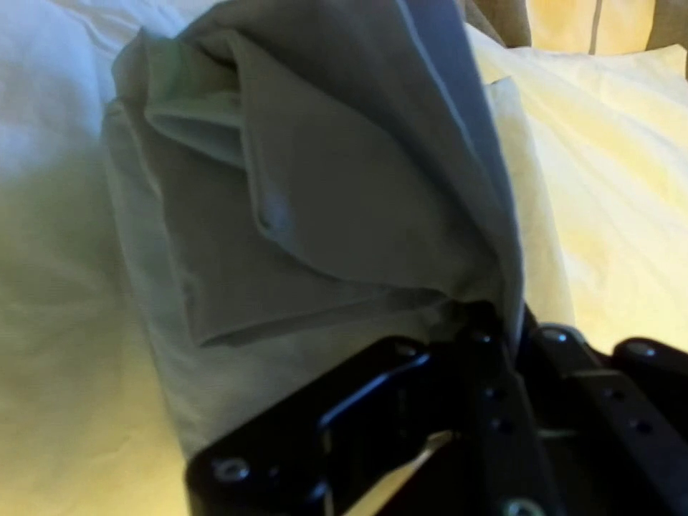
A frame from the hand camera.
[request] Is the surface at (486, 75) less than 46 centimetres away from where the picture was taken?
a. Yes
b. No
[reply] a
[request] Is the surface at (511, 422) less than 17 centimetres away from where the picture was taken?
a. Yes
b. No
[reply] a
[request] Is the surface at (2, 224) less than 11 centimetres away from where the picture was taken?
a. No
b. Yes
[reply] a
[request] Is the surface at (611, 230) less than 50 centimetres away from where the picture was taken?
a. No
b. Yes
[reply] b
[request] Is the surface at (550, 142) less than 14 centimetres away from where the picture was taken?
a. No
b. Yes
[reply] a
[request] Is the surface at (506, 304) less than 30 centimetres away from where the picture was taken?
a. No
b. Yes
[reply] b
